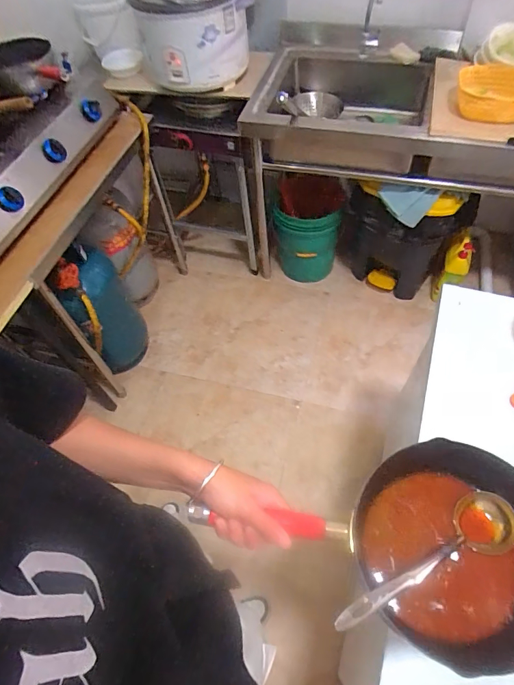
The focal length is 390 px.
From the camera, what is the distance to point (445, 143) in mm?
1178

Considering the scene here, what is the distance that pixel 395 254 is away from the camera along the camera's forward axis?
5.262 feet

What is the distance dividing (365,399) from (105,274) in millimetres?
1091

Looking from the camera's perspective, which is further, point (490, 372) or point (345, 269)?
point (345, 269)

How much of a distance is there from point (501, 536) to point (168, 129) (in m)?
1.526

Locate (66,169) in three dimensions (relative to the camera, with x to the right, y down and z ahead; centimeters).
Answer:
(-56.2, -50.7, 123.6)

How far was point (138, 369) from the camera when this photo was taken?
5.593ft

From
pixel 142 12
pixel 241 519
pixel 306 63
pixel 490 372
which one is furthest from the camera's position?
pixel 306 63

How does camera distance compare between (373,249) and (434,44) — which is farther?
(373,249)

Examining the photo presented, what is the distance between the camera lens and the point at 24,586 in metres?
0.226

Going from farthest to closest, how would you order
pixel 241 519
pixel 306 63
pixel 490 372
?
1. pixel 306 63
2. pixel 490 372
3. pixel 241 519

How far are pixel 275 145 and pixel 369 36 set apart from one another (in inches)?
20.59

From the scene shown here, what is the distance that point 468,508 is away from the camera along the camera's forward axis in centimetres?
45.7

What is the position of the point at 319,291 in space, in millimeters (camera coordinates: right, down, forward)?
(304, -236, 1886)

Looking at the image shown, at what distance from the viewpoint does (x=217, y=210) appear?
6.018ft

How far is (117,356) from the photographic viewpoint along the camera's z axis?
155.1 centimetres

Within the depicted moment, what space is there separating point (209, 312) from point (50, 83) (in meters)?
0.960

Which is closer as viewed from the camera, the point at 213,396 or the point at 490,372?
the point at 490,372

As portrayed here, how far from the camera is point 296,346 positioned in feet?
5.552

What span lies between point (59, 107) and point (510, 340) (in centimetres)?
138.0

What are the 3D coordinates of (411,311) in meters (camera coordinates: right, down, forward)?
(0.694, -0.136, 1.737)

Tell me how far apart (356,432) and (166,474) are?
123.5cm

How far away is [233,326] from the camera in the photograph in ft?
5.982
